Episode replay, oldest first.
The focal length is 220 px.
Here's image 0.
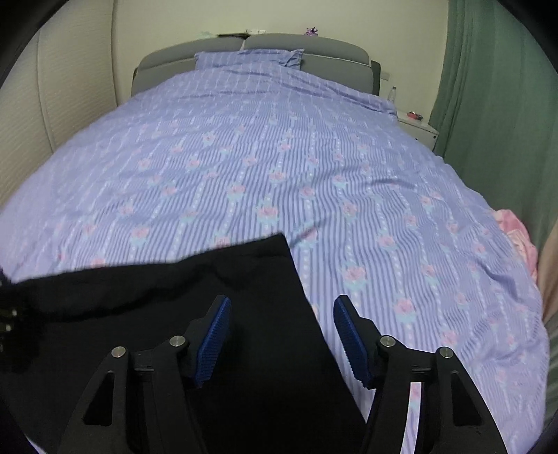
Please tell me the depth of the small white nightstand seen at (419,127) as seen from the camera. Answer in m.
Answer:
1.228
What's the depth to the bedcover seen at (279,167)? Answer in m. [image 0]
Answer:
0.317
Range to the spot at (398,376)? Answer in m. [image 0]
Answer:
0.053
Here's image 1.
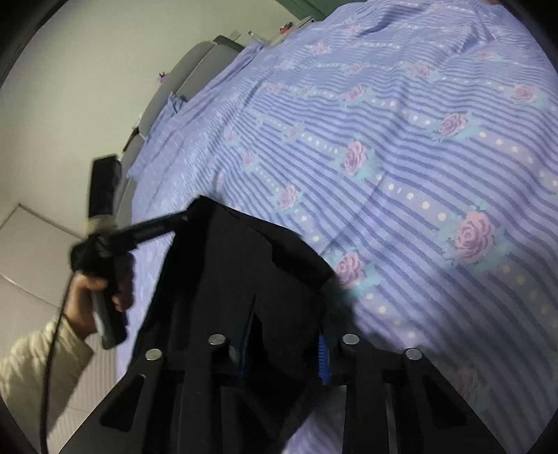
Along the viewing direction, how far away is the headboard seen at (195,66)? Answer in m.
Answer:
1.030
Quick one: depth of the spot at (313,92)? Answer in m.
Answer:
0.182
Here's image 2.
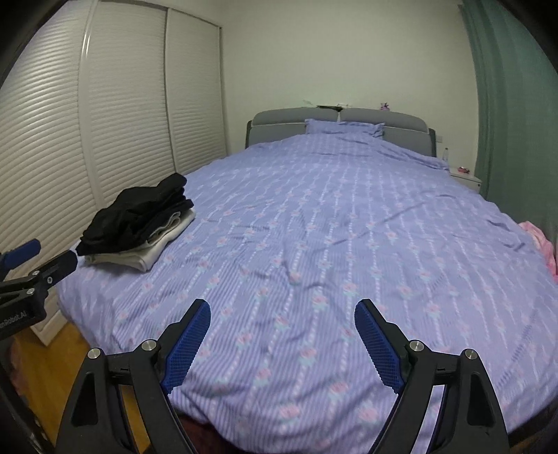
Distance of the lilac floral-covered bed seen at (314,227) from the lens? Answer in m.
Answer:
0.497
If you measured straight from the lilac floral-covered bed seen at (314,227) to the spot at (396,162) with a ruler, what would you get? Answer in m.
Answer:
1.089
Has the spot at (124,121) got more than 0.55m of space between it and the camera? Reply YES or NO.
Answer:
YES
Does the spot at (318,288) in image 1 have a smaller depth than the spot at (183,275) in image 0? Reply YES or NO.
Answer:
YES
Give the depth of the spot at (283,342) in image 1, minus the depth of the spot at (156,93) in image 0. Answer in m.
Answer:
-0.725
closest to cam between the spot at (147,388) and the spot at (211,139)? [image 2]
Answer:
spot at (147,388)
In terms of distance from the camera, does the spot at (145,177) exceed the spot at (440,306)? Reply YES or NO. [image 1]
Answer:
YES
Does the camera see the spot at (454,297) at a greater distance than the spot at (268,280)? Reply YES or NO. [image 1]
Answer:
NO
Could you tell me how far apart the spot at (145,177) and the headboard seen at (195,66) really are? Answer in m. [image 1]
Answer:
0.851
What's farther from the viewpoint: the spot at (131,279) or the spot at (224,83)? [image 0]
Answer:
spot at (224,83)
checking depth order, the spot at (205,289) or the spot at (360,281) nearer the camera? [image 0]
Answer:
spot at (205,289)
